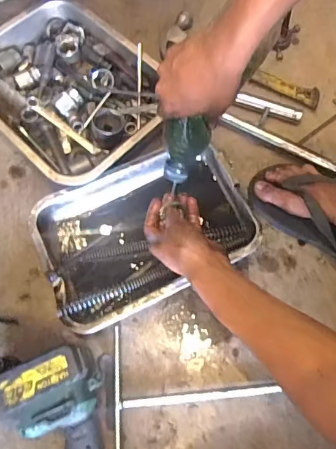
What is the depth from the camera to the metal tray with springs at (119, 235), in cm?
64.0
